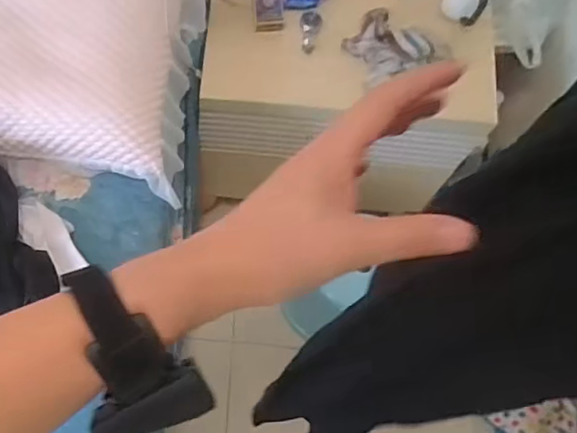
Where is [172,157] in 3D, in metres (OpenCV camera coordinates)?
(-0.225, -0.107, 1.076)

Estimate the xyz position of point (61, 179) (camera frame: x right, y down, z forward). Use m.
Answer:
(-0.420, -0.071, 1.004)

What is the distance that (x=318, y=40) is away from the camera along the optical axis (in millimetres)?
1265

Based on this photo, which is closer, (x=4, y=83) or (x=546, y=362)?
(x=546, y=362)

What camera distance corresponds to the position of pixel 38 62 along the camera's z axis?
39.30 inches

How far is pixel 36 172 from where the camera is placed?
100.0 centimetres

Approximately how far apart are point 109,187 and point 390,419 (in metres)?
0.62

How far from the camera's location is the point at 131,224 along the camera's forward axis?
0.98 metres

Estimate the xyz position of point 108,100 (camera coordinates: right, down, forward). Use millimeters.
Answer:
(-312, -195, 970)

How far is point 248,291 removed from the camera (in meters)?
0.29

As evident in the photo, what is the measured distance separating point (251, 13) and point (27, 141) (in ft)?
1.75

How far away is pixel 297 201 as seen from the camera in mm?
295

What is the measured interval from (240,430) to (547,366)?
1.04 m

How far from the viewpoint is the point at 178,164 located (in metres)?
1.11

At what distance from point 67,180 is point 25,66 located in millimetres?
208

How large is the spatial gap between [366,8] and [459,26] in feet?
0.66

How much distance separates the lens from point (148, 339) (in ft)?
0.89

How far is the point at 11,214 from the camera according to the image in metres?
0.87

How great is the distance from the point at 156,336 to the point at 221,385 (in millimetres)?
1216
